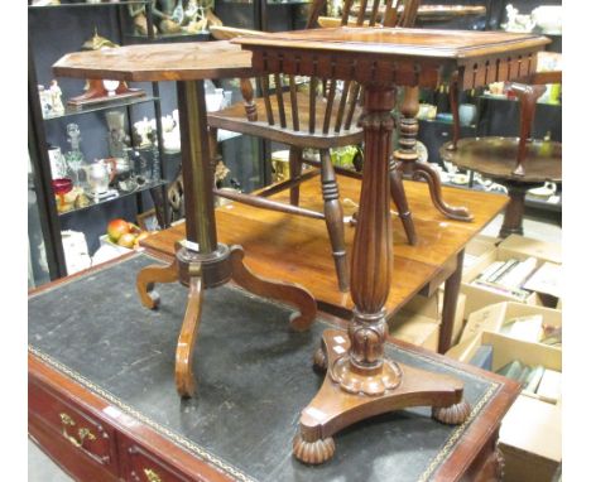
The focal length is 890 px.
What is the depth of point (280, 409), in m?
1.894
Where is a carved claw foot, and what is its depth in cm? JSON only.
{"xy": [313, 449], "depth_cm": 176.4}
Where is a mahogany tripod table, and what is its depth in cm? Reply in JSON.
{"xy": [374, 250], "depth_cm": 174.5}
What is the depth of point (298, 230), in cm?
254.7
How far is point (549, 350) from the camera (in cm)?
243.1
